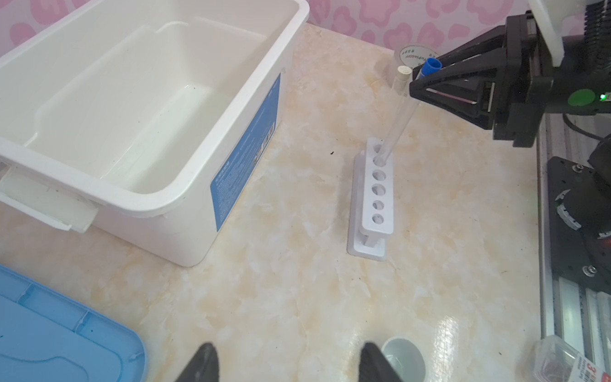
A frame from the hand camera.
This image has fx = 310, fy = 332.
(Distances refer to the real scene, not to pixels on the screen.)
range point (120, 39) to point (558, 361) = 0.603 meters
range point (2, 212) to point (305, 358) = 0.413 meters
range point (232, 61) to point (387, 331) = 0.409 meters
